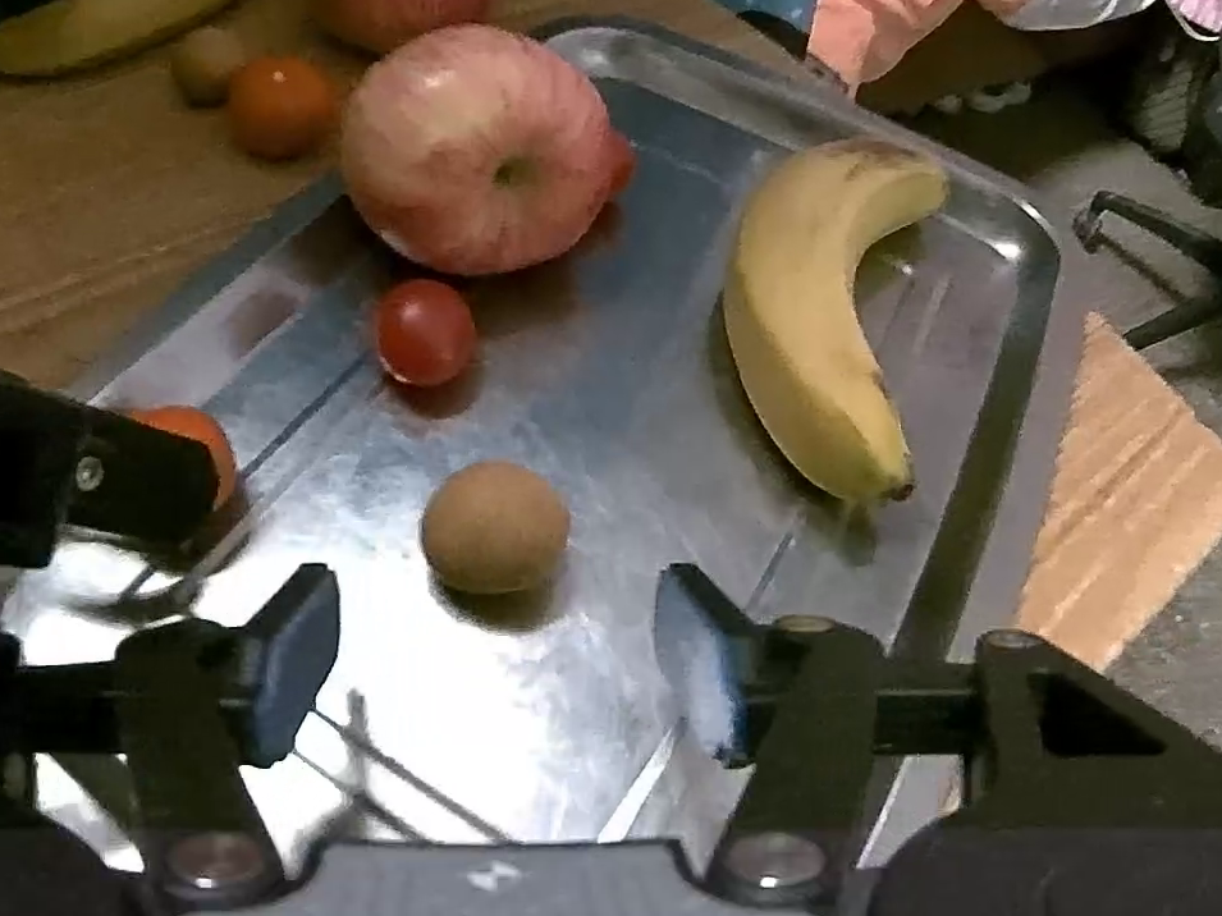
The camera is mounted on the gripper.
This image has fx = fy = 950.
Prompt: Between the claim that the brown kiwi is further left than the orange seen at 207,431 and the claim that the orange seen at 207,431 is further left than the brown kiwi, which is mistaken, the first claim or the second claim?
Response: the first claim

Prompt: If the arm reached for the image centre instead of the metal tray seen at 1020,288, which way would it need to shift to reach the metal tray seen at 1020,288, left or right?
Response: right

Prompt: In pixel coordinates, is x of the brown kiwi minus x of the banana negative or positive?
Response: negative

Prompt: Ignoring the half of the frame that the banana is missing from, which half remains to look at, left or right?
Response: right

